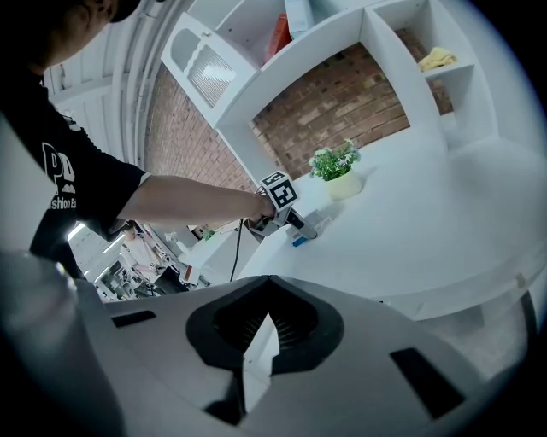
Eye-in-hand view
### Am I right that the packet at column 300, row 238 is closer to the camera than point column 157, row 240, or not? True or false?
True

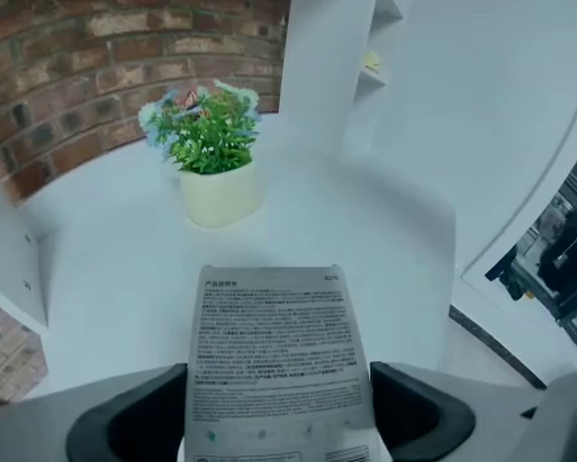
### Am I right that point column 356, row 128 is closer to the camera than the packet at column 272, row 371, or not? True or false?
False

